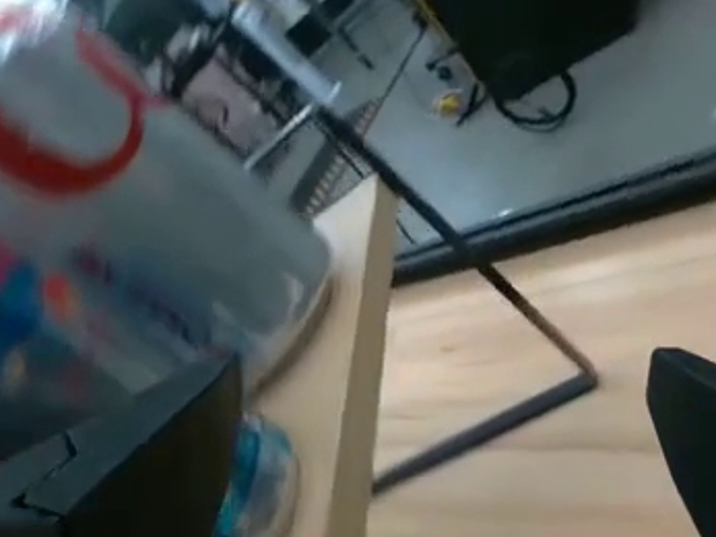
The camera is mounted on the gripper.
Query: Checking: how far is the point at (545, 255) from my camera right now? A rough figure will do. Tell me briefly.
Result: Maybe 392 mm.
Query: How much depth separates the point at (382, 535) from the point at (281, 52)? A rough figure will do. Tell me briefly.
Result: By about 4373 mm.
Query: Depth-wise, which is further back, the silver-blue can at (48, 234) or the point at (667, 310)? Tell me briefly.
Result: The point at (667, 310).
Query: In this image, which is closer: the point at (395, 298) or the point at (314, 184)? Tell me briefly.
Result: The point at (395, 298), by the look of it.
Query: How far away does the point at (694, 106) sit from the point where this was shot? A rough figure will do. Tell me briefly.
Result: Approximately 1830 mm.
